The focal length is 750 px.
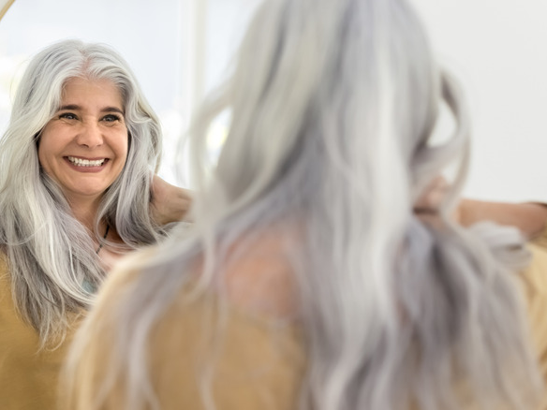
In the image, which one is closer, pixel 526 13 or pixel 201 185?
pixel 201 185

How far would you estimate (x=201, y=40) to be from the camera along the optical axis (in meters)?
0.84

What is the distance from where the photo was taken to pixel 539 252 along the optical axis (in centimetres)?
67

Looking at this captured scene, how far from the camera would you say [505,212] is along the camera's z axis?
0.77 metres

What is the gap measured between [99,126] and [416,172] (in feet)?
1.43

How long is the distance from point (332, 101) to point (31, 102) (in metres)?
0.42

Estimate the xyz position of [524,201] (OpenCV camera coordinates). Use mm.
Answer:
(277, -4, 832)

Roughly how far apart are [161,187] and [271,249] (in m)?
0.37

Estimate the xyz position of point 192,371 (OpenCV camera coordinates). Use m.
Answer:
(-0.07, 0.14, 0.62)

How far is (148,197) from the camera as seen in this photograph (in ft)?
3.06

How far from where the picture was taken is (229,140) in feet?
2.02

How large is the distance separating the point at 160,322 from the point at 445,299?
9.2 inches

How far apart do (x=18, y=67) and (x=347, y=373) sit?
525mm

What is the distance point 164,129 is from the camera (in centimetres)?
86

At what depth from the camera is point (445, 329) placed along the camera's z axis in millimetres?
609

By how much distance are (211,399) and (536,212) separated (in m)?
0.39

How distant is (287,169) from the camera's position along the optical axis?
1.99ft

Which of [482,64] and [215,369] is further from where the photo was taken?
[482,64]

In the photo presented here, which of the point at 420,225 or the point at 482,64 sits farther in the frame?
the point at 482,64

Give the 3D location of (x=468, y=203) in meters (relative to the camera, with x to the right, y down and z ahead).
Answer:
(0.20, 0.00, 0.78)

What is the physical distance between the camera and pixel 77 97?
2.91 feet
